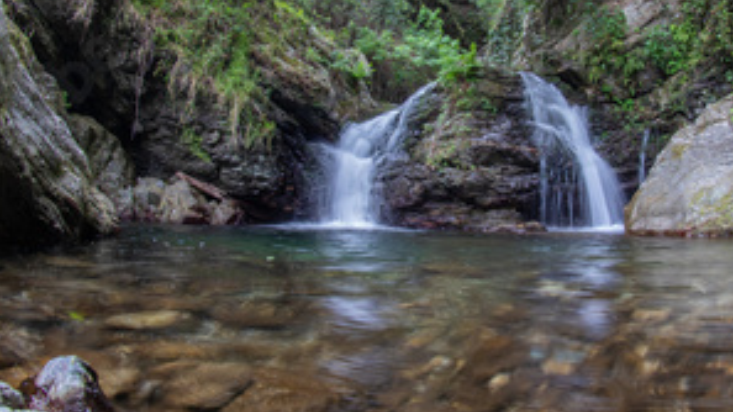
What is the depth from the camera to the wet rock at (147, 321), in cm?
259.2
